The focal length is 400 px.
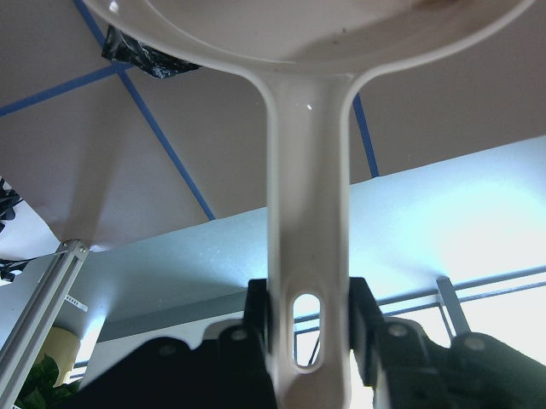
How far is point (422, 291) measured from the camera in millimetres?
1934

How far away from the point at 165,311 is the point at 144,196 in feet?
5.348

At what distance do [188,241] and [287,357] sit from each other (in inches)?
63.40

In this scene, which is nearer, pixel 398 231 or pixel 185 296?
pixel 398 231

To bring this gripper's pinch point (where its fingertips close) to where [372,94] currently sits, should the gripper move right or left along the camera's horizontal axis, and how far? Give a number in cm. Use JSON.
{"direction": "right", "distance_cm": 9.6}

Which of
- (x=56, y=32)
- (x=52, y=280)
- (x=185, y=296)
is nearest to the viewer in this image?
(x=56, y=32)

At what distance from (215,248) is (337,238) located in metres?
1.624

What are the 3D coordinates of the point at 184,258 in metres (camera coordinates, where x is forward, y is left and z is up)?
(1.777, 0.423, -0.246)

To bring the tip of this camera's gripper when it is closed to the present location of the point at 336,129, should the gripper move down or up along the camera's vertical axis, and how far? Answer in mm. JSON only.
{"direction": "up", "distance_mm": 66}

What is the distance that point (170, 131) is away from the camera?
493 mm

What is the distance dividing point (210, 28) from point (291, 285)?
0.411 feet

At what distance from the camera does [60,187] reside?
0.547 meters

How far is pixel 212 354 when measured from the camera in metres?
0.102

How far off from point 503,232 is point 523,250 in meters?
0.168

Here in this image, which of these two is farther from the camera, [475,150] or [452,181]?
[452,181]

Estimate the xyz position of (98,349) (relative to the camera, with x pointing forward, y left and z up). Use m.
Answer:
(2.042, 0.930, -0.752)

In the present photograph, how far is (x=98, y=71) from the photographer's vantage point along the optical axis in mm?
444

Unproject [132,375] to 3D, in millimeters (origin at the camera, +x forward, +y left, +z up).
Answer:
(93, 34, -40)

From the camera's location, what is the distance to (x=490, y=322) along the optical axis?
1.844 meters

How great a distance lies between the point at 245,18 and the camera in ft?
0.626

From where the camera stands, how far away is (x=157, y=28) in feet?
0.541

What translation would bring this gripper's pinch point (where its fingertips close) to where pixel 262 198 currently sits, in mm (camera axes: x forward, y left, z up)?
(400, 36, 45)

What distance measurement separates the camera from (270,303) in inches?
5.75

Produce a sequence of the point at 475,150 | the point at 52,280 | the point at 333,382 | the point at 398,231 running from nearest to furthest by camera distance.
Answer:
the point at 333,382 < the point at 475,150 < the point at 52,280 < the point at 398,231

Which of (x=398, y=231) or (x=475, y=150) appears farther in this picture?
(x=398, y=231)

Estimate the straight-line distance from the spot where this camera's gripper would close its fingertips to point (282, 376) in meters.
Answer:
0.030

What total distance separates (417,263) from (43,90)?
1658 mm
